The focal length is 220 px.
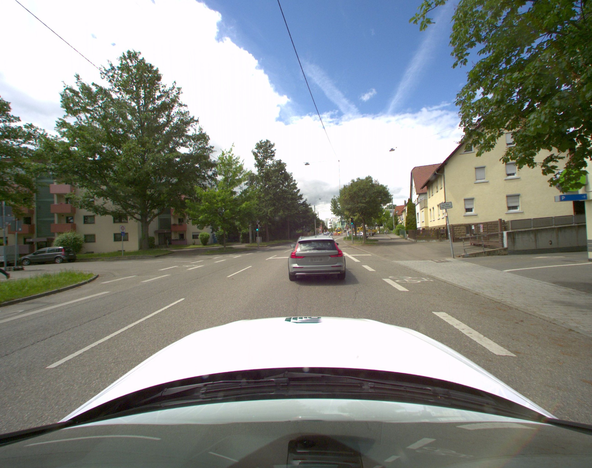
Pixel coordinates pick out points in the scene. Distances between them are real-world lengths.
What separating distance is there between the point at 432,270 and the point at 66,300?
1204cm

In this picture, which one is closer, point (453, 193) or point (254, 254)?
point (254, 254)

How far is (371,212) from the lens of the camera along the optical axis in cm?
2370

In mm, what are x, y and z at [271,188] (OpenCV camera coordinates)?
(-4400, -6760, 34581)

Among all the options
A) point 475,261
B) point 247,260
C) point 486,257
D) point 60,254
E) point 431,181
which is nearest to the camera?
point 475,261

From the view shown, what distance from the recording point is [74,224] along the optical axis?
3170 centimetres

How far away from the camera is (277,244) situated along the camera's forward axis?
36863mm

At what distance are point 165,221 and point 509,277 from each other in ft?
147

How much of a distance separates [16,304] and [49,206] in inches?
1500

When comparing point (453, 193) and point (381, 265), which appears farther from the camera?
point (453, 193)

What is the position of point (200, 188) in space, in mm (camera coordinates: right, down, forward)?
(-12199, -5372, 27119)

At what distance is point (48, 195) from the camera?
31488 mm

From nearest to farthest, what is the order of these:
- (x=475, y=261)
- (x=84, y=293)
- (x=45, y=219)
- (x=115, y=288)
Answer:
(x=84, y=293) → (x=115, y=288) → (x=475, y=261) → (x=45, y=219)

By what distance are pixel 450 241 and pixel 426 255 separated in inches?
429

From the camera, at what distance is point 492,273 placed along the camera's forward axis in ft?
25.1

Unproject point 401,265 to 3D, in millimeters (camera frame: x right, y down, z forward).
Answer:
(4541, 1467, 9934)

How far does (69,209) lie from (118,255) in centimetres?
1614

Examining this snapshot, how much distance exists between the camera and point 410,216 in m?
39.1

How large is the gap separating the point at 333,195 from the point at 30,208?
40.5m

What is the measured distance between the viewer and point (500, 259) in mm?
10139

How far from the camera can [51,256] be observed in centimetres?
1980

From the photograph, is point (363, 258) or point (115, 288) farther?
point (363, 258)

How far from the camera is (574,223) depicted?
13.1 meters
